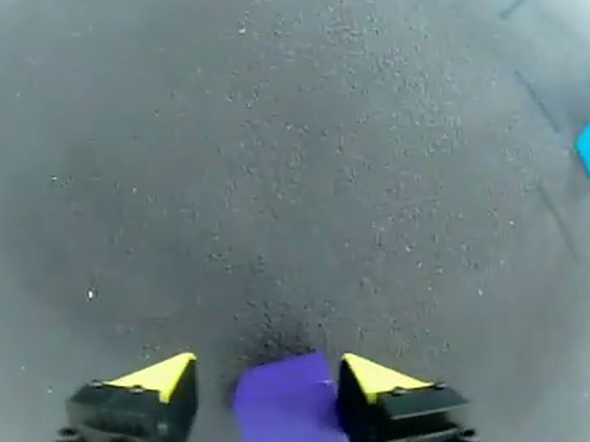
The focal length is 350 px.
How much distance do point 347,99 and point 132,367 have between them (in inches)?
5.29

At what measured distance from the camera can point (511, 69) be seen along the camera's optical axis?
13.7cm

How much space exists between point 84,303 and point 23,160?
0.071 m

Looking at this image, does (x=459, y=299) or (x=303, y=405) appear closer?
(x=303, y=405)

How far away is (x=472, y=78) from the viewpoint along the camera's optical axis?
0.134 m

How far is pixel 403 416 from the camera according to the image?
6.8 cm

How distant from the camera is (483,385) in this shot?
12.4 cm

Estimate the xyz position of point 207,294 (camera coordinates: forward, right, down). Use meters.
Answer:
(0.120, -0.031, 0.027)

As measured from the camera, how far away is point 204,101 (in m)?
0.125

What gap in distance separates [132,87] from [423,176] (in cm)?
12.2

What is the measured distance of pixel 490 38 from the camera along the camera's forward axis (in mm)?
137

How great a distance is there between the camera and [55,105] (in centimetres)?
12.0

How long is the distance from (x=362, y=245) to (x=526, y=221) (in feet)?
0.265

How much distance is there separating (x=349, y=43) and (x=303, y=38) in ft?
0.063

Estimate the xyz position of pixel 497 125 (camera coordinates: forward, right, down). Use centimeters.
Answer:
(13.3, 9.2, -4.3)

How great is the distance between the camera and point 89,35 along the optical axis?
0.404 ft

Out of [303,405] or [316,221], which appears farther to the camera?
[316,221]

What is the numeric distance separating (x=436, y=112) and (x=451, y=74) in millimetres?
23

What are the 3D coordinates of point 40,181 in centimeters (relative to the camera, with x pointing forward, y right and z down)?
(11.7, -10.7, -1.8)

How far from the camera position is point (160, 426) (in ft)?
0.218

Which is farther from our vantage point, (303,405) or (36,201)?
(36,201)
